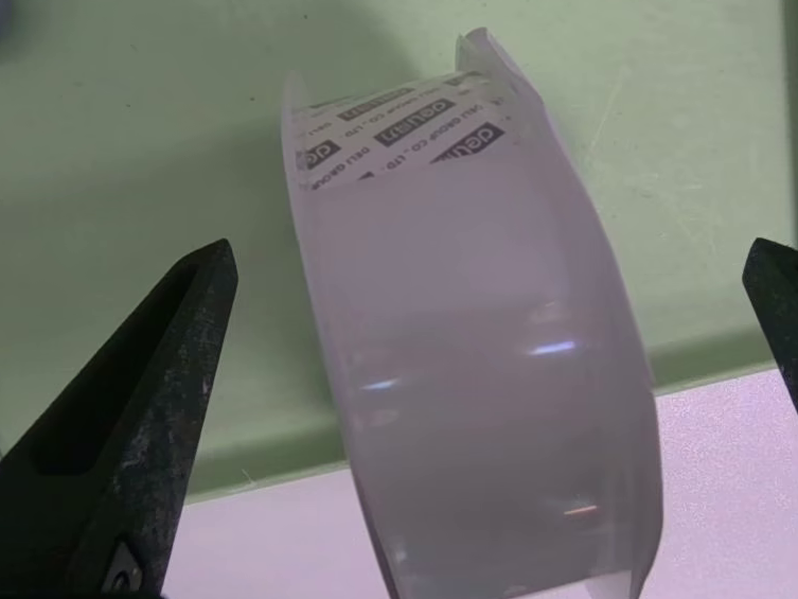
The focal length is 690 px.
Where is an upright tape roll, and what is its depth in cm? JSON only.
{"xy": [478, 367], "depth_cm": 8.3}
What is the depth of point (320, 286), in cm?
8.3
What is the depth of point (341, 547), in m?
0.21
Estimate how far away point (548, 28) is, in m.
0.17
